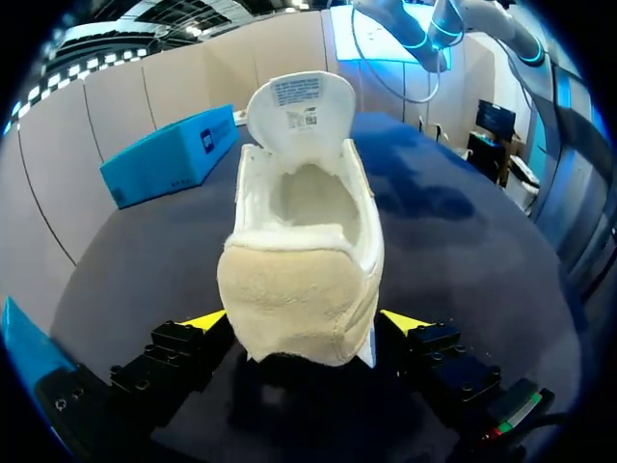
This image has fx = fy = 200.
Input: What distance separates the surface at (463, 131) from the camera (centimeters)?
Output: Approx. 166.3 cm.
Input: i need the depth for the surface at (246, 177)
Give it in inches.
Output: Approx. 5.0 in.
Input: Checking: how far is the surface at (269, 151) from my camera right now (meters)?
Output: Approx. 0.154 m.
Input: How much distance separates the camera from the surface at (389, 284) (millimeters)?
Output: Approx. 173 mm.
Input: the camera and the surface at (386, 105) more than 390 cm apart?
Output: Nope.
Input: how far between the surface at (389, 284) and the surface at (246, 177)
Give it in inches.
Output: Approx. 5.9 in.
